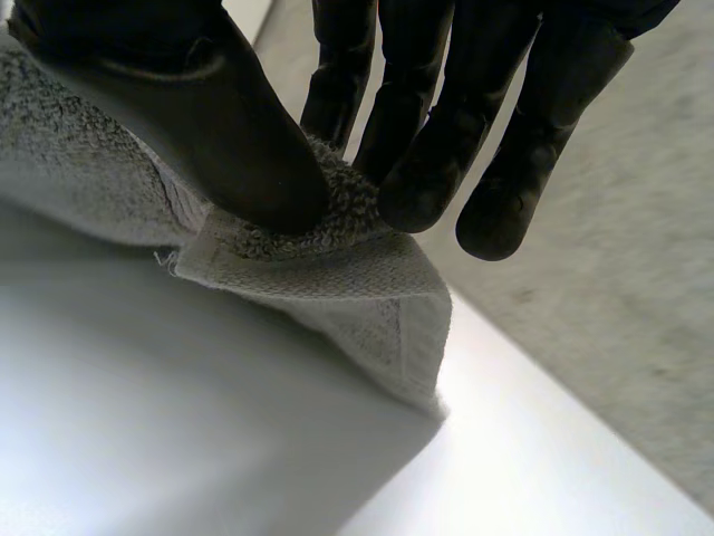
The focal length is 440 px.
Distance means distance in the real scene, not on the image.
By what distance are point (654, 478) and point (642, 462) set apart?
22 millimetres

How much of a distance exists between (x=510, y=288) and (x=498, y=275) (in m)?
0.029

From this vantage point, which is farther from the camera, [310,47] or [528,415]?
[310,47]

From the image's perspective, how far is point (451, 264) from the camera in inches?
29.77

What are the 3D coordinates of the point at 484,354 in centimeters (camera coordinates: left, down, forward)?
(-19.1, 13.1, 63.8)

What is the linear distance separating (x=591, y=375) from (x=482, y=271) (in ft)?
0.727

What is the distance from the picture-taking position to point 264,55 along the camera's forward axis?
970mm

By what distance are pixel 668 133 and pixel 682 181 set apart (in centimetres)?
6.6

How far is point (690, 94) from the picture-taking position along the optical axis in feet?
1.852

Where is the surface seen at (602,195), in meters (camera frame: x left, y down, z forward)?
(-0.358, -0.098, 0.625)

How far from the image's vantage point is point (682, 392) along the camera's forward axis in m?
0.585

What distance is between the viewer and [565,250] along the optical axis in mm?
656

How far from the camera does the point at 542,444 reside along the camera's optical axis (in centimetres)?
52.5

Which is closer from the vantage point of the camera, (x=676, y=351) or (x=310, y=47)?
(x=676, y=351)

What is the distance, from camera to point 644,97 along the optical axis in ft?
1.938

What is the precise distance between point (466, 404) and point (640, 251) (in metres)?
0.331

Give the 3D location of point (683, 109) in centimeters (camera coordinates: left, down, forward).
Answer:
(-43.2, -20.2, 56.9)

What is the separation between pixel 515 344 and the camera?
701 millimetres

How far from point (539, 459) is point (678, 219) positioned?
0.366 meters

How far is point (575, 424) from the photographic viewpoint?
0.594 m

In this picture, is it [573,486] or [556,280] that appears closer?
[573,486]
